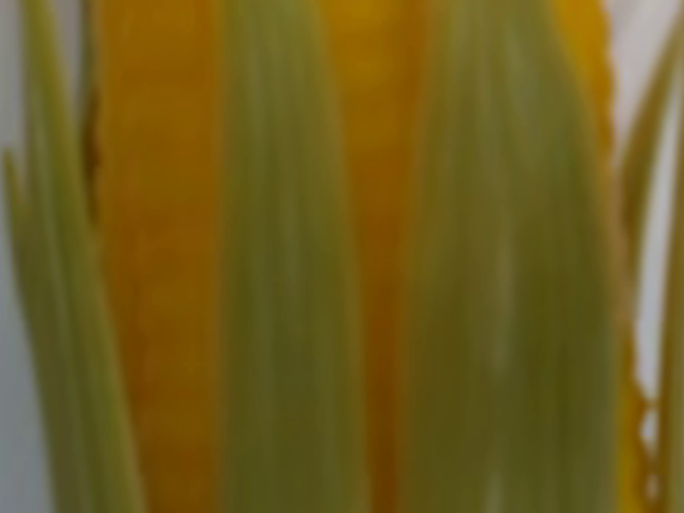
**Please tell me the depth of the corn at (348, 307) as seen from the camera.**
approximately 3.8 in

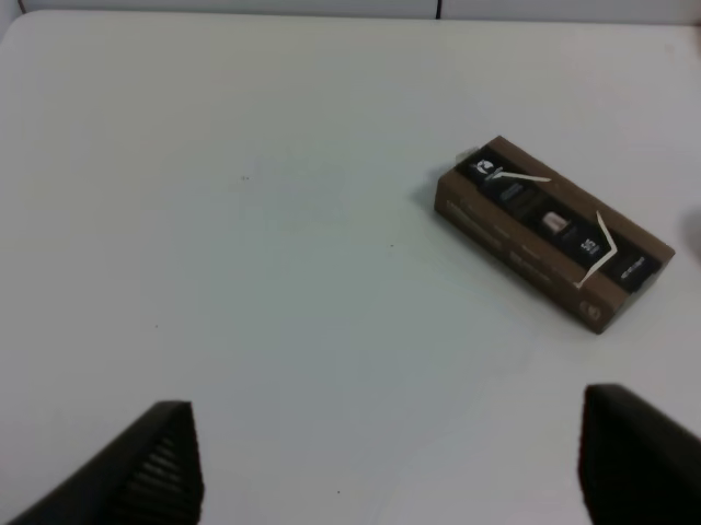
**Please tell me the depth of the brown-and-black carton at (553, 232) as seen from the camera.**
approximately 17.8 in

